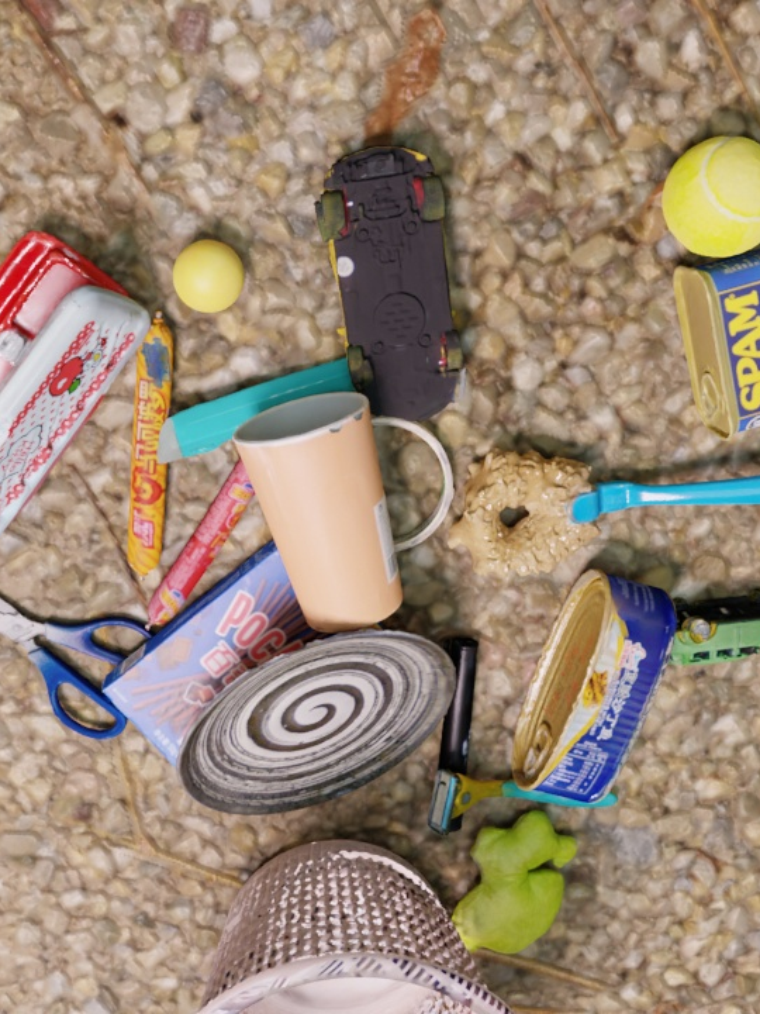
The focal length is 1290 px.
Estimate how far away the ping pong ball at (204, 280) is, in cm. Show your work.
Edges: (208, 238), (208, 313)
Physical size across the view ≈ 4.2 cm
Apparent size = 313 − 238 = 75 px
Distance from the camera = focal length × physical size / apparent size = 1290 × 4.2 / 75 = 72.2 cm
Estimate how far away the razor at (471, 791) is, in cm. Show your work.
Edges: (434, 782), (614, 805)
Physical size across the view ≈ 11.7 cm
Apparent size = √((614 − 434)² + (805 − 782)²) = 181 px
Distance from the camera = focal length × physical size / apparent size = 1290 × 11.7 / 181 = 83.4 cm
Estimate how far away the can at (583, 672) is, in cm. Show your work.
Edges: (637, 582), (550, 795)
Physical size across the view ≈ 14.2 cm
Apparent size = √((637 − 550)² + (795 − 582)²) = 230 px
Distance from the camera = focal length × physical size / apparent size = 1290 × 14.2 / 230 = 79.6 cm
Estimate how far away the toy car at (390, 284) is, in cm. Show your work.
Edges: (373, 146), (404, 418)
Physical size across the view ≈ 15.5 cm
Apparent size = √((404 − 373)² + (418 − 146)²) = 274 px
Distance from the camera = focal length × physical size / apparent size = 1290 × 15.5 / 274 = 73.0 cm
